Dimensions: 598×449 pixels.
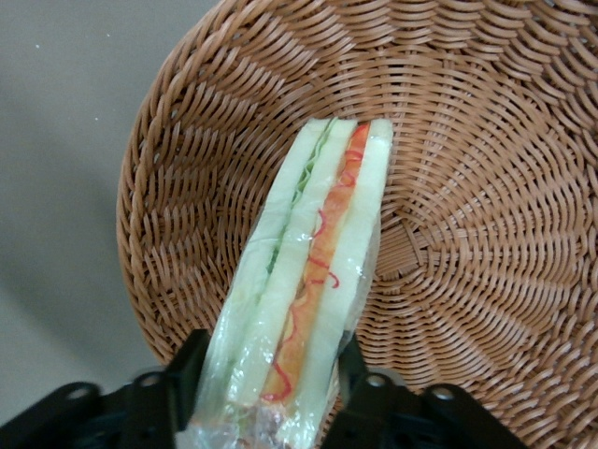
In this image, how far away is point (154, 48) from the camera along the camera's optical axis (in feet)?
0.709

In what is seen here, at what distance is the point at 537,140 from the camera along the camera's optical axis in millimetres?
187

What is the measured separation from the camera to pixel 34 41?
0.225 metres

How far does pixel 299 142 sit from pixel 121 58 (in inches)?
5.16

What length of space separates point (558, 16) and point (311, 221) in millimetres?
132

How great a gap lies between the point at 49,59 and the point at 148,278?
154 millimetres

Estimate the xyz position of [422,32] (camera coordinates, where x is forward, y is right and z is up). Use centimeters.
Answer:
(17.5, 5.9, 9.6)

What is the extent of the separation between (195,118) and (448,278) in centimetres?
16.8

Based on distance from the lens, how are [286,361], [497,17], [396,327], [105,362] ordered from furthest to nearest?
[105,362] > [396,327] > [497,17] > [286,361]

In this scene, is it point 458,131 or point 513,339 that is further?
point 513,339

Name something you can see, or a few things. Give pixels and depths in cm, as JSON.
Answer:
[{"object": "basket", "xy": [466, 140], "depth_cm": 19.2}]

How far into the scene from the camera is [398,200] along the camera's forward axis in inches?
8.14

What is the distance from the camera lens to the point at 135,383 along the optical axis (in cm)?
11.2

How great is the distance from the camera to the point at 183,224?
8.54 inches

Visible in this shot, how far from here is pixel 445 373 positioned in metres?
0.235

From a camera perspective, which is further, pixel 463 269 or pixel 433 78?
pixel 463 269

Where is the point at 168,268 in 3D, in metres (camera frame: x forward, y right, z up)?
(0.214, -0.079, -0.023)

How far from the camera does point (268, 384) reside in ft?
0.415
